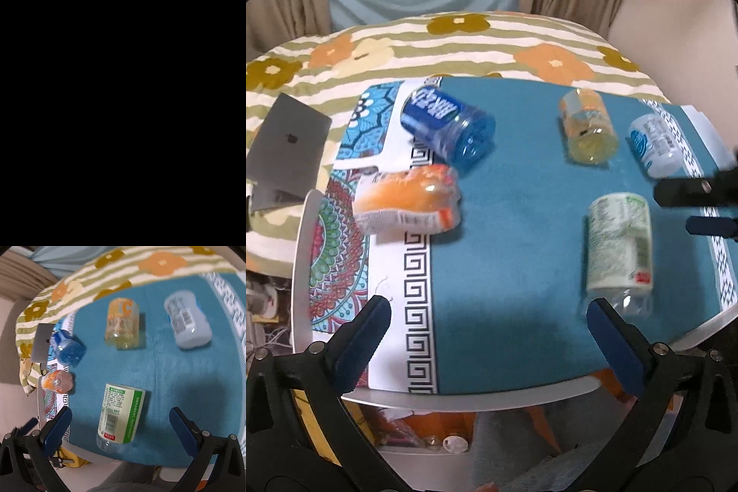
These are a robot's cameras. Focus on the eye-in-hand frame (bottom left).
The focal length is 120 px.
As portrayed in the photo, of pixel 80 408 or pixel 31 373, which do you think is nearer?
pixel 80 408

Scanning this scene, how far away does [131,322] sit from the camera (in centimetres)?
17.3

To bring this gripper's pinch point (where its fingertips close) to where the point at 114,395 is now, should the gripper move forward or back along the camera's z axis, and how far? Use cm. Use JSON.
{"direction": "forward", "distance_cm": 2.3}

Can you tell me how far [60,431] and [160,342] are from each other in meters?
0.194

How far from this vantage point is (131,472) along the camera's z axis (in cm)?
31.4

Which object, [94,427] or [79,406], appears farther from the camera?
[79,406]

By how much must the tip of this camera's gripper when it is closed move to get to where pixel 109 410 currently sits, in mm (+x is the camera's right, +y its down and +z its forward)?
(-16, 13, 24)

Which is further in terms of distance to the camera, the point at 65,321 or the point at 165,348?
the point at 65,321

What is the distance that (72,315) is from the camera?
1.090 ft

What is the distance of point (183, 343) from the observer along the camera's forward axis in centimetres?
14.8

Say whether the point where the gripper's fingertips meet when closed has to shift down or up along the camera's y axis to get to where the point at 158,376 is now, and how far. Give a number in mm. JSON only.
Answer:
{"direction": "up", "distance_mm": 31}

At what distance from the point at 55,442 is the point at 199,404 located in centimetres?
19.4

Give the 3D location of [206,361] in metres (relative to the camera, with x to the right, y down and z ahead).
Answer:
(0.137, -0.014, 0.155)

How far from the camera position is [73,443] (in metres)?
0.246

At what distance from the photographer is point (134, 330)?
0.178 m

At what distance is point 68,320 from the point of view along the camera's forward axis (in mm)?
337

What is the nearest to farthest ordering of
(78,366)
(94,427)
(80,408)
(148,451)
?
1. (148,451)
2. (94,427)
3. (80,408)
4. (78,366)

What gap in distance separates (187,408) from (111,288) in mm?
648

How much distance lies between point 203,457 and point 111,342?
0.632 feet

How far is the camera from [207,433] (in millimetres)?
60

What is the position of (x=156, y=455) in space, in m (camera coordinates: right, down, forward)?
(0.063, 0.154, 0.159)

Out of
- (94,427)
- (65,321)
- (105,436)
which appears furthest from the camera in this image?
(65,321)

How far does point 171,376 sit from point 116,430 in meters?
0.119

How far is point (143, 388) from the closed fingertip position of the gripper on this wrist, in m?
0.080

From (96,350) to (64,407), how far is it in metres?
0.179

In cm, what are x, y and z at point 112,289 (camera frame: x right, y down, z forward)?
(-5.4, -42.9, 52.2)

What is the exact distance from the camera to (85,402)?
0.816ft
